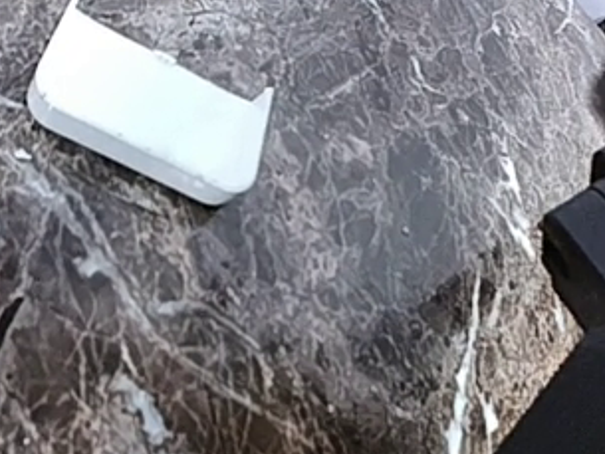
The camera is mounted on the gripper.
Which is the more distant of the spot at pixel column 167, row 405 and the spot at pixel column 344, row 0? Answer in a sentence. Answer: Between the spot at pixel column 167, row 405 and the spot at pixel column 344, row 0, the more distant from the lens is the spot at pixel column 344, row 0.
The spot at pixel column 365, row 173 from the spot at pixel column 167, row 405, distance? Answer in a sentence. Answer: Measured in 3D, the distance from the spot at pixel column 365, row 173 to the spot at pixel column 167, row 405 is 9.7 cm.
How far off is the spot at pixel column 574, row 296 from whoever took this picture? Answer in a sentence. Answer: The spot at pixel column 574, row 296 is at a depth of 10.6 cm.
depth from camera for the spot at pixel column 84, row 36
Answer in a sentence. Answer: The distance between the lens and the spot at pixel column 84, row 36 is 14.8 cm.
